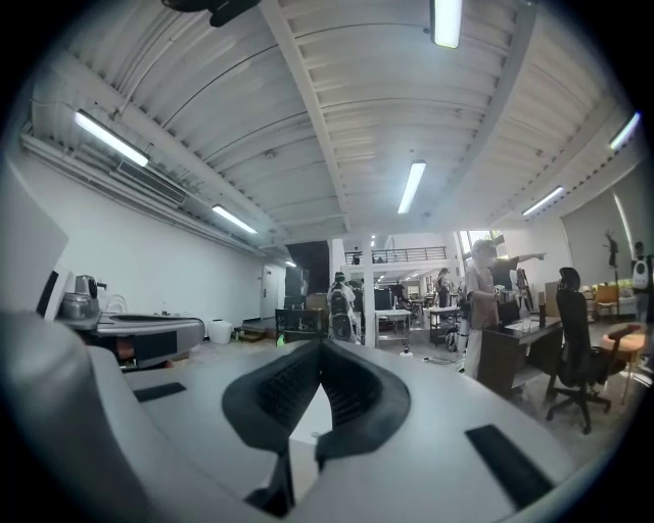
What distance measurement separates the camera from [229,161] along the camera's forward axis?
166.7 cm

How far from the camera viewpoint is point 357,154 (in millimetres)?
1715

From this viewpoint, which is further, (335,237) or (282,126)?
(335,237)

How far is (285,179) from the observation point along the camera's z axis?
2129 millimetres

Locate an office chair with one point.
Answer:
(569,348)

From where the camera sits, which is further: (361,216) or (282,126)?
(361,216)

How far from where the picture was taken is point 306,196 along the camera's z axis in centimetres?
257.7

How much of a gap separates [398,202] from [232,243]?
3.99 meters

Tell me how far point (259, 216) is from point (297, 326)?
2559mm

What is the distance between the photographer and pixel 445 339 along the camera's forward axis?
8.219 feet

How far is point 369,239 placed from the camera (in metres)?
3.54

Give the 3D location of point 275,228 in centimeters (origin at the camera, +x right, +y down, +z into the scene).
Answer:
(-120.0, -82.4, 349.7)

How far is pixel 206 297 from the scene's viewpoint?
3.09 m

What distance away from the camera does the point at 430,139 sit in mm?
1346

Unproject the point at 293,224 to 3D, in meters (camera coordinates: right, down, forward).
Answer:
(-0.768, -0.921, 3.544)

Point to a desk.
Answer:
[511,352]

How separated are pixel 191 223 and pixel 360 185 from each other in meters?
3.15

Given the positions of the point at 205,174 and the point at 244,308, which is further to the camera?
the point at 244,308

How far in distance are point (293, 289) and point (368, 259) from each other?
205.6 cm
